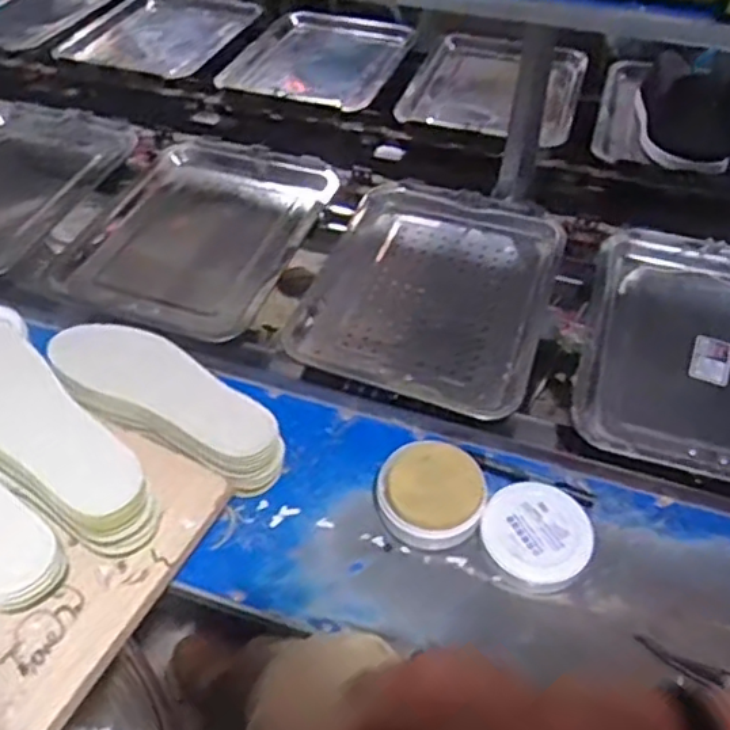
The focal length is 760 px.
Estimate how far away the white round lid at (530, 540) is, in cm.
73.0
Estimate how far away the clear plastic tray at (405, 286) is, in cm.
94.3
